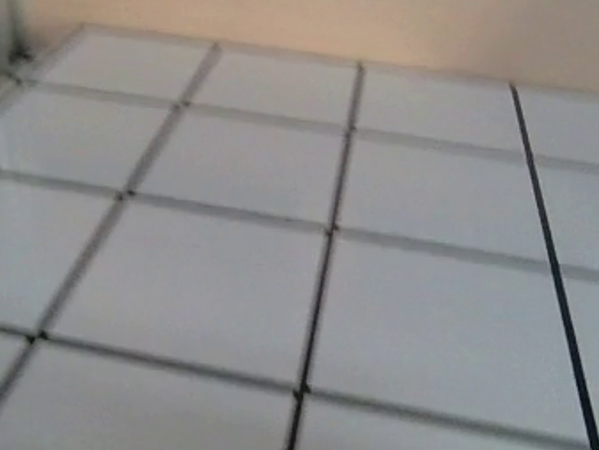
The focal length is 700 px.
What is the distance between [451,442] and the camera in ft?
0.777

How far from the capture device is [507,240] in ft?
1.111

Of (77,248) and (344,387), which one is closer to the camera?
(344,387)

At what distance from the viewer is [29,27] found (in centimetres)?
50.4

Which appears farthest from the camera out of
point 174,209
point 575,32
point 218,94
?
point 575,32

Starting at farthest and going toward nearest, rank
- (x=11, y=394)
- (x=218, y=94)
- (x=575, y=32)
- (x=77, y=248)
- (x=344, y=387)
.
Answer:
(x=575, y=32) > (x=218, y=94) > (x=77, y=248) > (x=344, y=387) > (x=11, y=394)

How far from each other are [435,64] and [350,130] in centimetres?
10.8

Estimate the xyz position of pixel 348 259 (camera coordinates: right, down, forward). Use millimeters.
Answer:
(21, 16, 314)

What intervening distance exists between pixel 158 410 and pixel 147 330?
0.039 metres

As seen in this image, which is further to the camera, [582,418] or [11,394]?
[582,418]

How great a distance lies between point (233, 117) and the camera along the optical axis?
414 millimetres

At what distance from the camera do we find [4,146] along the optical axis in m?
0.362

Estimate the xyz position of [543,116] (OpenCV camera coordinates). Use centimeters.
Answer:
(14.8, -6.6, 45.2)

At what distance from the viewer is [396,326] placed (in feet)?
0.921

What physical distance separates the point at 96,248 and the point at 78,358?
0.219 ft

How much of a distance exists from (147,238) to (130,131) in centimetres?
10.1

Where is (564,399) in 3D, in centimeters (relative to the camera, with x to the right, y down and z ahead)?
(9.5, 6.3, 25.9)

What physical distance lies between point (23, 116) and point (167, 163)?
9.7cm

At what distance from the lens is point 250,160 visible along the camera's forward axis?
0.376 metres

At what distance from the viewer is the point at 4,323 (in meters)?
0.256

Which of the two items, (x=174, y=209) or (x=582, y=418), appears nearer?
(x=582, y=418)

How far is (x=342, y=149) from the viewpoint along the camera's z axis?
39.4cm

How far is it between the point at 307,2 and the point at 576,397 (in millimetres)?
311
